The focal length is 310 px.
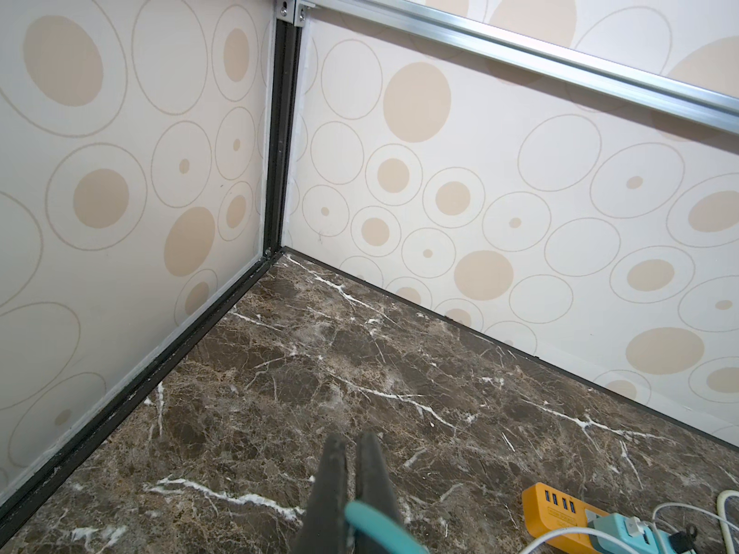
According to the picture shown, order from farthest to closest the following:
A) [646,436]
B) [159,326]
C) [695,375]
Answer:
[695,375], [646,436], [159,326]

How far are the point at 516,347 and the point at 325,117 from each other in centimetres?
57.1

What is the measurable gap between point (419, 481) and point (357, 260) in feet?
1.309

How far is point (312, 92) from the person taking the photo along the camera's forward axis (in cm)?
52.4

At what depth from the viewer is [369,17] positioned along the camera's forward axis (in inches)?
16.75

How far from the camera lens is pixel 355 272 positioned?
0.686 meters

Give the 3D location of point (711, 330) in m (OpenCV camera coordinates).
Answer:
(0.565, 0.084, 0.556)

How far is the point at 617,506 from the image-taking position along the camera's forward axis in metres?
0.451

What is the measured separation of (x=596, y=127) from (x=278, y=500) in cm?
60.5

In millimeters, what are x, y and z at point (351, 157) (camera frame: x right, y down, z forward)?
(-35, -204, 564)

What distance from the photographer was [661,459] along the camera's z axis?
21.13 inches

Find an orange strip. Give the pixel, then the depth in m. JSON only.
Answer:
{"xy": [557, 513], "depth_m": 0.387}

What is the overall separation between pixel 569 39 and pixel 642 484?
596 mm

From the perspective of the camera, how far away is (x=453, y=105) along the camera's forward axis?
483mm

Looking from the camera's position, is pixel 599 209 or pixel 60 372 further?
pixel 599 209

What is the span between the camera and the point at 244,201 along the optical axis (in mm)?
554

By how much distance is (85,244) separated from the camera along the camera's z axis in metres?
0.294
